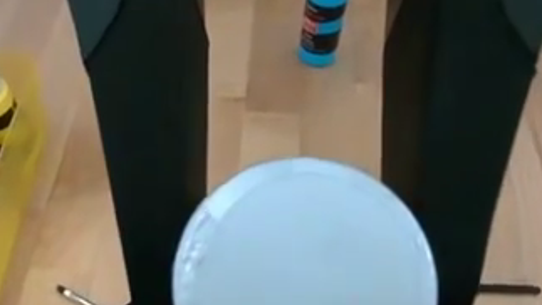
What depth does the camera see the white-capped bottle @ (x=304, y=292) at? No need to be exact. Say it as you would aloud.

Six centimetres

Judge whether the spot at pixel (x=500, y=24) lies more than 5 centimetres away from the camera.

Yes

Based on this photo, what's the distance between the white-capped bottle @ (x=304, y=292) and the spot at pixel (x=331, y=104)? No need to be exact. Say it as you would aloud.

Forty-four centimetres

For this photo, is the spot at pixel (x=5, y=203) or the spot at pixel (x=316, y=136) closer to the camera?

The spot at pixel (x=5, y=203)

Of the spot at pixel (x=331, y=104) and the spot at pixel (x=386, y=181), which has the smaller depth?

The spot at pixel (x=386, y=181)

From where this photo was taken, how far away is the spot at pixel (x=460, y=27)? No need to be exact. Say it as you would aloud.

Seven centimetres

